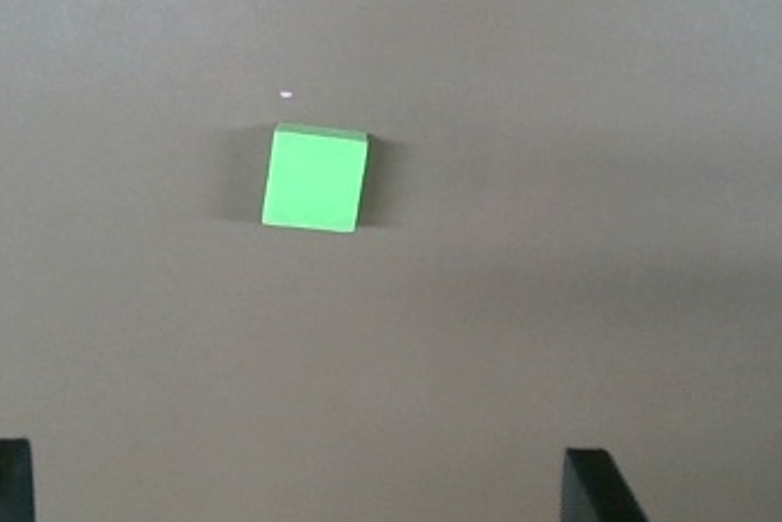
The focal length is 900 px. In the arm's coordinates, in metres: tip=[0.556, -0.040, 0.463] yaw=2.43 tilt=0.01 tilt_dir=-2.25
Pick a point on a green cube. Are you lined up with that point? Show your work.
Green cube: pixel (314, 184)
Spot straight below the gripper: (340, 199)
Error right in the image ≈ -0.016 m
Error up in the image ≈ 0.010 m
Image right, in the arm's axes = (cos(yaw), sin(yaw)) = (cos(2.43), sin(2.43)) = (-0.757, 0.653)
Image up, in the arm's axes = (-sin(yaw), cos(yaw)) = (-0.653, -0.757)
Move = error right × image right + error up × image up = -0.016 × (-0.757, 0.653) + 0.010 × (-0.653, -0.757) = (0.006, -0.018) m
Goal = tip + move = (0.556, -0.040) + (0.006, -0.018) = (0.562, -0.058) m
Length of the move = √(0.006² + (-0.018)²) = 0.019 m
Lined up (within 0.02 m)? 0.019 < 0.02, so yes
